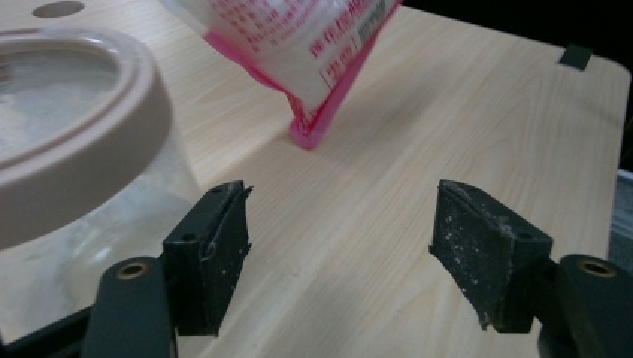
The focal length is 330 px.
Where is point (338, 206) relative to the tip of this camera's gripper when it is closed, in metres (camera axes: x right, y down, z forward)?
(0.002, 0.007, 0.060)

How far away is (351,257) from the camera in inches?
6.03

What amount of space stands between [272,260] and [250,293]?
18mm

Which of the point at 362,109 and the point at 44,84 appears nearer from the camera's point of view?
the point at 44,84

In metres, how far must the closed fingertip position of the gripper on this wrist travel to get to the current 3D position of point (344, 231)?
0.053

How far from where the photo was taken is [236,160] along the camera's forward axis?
0.194m

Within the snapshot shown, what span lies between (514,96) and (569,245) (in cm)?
13.7

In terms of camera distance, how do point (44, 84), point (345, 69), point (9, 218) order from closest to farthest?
point (9, 218)
point (44, 84)
point (345, 69)

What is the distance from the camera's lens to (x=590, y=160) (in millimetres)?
206

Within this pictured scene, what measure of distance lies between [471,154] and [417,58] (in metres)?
0.124

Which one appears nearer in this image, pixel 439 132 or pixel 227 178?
pixel 227 178

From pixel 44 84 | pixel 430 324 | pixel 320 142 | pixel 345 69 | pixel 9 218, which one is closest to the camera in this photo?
pixel 9 218

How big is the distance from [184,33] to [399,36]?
0.209 metres

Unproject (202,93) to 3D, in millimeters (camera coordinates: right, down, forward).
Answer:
(-85, -64, 241)

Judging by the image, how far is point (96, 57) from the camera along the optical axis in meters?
0.098

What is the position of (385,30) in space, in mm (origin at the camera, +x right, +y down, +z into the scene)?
(70, -150, 326)

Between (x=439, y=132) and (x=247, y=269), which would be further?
(x=439, y=132)

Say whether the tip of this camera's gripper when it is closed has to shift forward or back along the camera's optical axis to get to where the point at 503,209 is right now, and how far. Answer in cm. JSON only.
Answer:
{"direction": "back", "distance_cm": 3.4}

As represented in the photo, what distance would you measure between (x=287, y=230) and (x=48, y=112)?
10.4 centimetres

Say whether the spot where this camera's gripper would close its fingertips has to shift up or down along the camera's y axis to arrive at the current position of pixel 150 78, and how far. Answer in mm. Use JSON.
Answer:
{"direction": "up", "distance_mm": 34}

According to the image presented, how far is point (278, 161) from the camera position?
0.638 feet

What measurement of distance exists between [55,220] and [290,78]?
0.122 metres

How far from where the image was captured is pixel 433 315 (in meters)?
0.136

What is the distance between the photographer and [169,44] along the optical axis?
0.292 meters

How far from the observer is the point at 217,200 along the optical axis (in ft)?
0.283

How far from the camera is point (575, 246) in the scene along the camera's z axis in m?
0.161

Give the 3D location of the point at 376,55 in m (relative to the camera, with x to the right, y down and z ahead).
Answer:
(0.054, -0.111, 0.290)
